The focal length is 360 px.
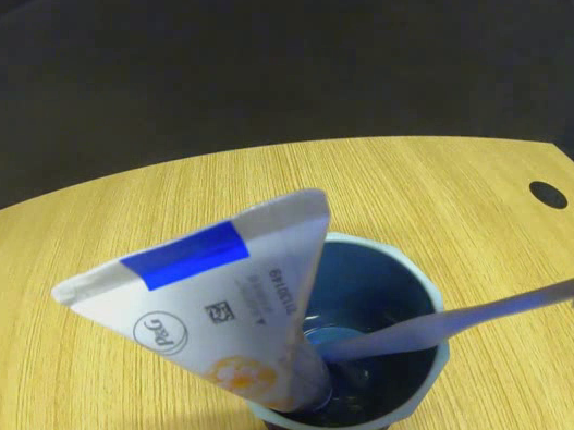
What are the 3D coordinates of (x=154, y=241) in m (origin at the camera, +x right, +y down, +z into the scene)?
(-0.136, 0.025, 0.340)

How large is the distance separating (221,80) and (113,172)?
0.185 m

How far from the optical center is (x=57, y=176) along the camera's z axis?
1.220 feet

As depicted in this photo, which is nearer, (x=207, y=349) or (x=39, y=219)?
(x=207, y=349)

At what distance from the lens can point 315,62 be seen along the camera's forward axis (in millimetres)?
313

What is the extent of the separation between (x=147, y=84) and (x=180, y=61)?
0.137 feet

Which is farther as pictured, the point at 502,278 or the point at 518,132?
the point at 518,132

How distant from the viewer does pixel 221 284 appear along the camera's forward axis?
0.197ft

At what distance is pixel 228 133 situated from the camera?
37.5 centimetres

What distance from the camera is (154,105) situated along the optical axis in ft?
1.076

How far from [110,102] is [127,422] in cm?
33.2

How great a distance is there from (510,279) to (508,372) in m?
0.106

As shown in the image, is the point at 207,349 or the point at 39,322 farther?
the point at 39,322

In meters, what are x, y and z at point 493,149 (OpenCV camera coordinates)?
(0.291, -0.125, 0.438)

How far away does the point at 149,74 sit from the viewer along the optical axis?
11.77 inches

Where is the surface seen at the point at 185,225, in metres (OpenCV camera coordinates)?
(-0.105, 0.009, 0.353)

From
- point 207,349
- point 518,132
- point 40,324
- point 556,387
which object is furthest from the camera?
point 518,132

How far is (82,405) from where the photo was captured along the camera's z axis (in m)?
0.206

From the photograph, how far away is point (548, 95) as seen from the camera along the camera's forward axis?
1.080 ft

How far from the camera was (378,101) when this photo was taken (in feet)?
1.166

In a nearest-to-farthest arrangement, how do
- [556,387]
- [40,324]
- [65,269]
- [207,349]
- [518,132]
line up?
[207,349] → [556,387] → [40,324] → [65,269] → [518,132]

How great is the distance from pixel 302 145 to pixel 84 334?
34.9 centimetres

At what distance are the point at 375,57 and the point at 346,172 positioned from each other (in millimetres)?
156
